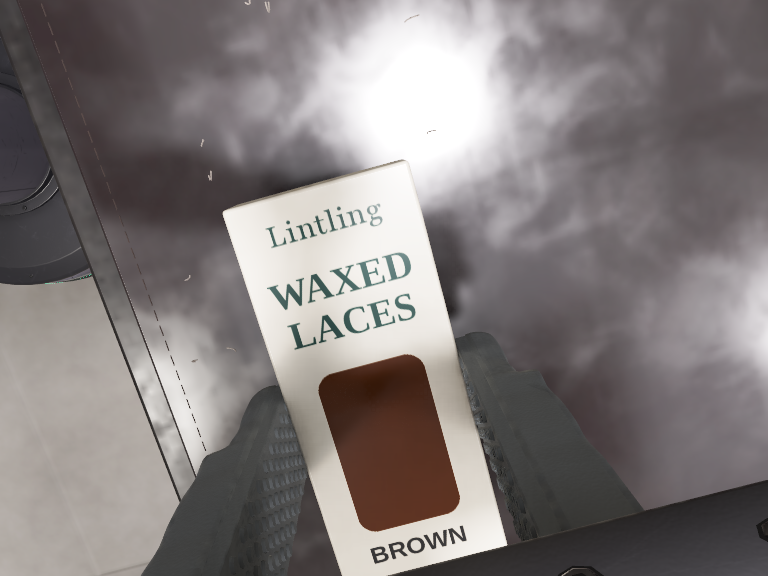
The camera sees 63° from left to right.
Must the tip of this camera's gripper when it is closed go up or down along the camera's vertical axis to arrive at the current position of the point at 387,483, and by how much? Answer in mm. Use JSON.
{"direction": "down", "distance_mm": 23}

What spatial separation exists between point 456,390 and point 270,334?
0.172 feet

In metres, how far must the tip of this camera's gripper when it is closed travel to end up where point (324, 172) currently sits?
0.083

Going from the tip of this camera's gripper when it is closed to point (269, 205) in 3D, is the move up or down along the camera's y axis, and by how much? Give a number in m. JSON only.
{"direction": "up", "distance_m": 0.053}

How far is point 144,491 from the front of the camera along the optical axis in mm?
1292

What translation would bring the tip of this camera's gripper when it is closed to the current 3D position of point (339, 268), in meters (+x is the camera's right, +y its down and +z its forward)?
(-0.011, -0.037, -0.022)

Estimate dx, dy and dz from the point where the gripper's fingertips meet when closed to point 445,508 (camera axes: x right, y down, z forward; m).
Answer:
(0.019, 0.031, -0.006)

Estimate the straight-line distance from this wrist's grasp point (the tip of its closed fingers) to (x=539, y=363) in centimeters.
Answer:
7.9

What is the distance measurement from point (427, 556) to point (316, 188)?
11.0 cm

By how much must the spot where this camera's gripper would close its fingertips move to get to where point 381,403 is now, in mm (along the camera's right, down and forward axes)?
(0, -1, -13)

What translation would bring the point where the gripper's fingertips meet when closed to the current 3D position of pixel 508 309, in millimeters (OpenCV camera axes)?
(47, -24, 46)

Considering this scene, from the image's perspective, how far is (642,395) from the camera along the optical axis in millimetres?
238

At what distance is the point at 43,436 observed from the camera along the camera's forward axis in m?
1.261

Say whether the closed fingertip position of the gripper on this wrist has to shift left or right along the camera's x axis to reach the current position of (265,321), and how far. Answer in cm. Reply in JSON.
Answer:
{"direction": "left", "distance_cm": 3.0}

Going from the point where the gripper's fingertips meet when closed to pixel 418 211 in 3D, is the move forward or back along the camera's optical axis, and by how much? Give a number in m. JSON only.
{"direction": "back", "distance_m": 0.025}

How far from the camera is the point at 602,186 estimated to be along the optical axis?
8.67 inches

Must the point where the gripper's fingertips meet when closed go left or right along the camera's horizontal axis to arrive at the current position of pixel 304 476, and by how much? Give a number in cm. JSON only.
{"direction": "left", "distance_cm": 2.1}

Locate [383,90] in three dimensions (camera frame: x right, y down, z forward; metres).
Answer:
(0.000, -0.067, 0.212)

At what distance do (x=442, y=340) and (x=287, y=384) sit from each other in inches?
1.71

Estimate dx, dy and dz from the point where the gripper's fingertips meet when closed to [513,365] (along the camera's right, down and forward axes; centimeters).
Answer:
(5.0, -0.3, 5.1)
